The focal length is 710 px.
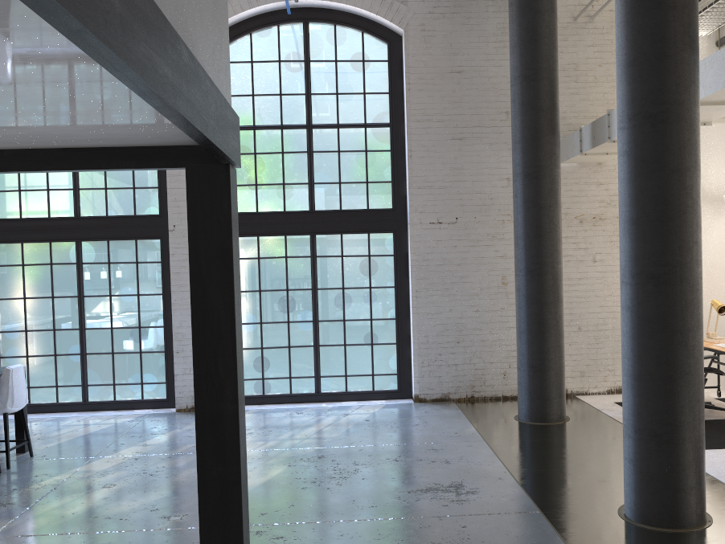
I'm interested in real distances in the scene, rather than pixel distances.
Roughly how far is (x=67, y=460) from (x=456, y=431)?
388cm

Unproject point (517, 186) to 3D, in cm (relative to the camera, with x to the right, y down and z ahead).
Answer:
(171, -94, 783)

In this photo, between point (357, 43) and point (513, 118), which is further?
point (357, 43)

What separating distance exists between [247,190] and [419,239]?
233 cm

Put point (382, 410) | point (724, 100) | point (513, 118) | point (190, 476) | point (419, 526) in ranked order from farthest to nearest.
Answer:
1. point (382, 410)
2. point (513, 118)
3. point (190, 476)
4. point (724, 100)
5. point (419, 526)

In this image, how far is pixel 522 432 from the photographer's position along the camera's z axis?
24.1ft

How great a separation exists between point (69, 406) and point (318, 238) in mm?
3880

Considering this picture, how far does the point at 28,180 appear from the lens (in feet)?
30.4

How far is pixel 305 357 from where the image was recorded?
9380 mm

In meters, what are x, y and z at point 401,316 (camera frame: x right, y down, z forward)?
(0.51, 0.59, 9.34)

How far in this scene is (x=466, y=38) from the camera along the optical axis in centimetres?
906

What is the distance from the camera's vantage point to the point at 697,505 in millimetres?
4648

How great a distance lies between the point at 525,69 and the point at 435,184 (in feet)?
6.34

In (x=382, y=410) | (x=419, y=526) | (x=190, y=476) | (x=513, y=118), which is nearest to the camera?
(x=419, y=526)

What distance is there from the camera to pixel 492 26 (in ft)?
29.7

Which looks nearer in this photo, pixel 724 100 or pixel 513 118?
pixel 724 100

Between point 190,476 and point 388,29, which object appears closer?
point 190,476

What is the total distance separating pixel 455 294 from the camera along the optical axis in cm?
910

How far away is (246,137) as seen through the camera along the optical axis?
9322mm

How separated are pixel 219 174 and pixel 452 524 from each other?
10.9 feet

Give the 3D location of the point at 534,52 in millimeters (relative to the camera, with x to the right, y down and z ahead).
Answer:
(1852, -2356, 7653)

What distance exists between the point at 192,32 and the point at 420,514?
3.99 metres

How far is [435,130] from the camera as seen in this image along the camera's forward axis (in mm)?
9059
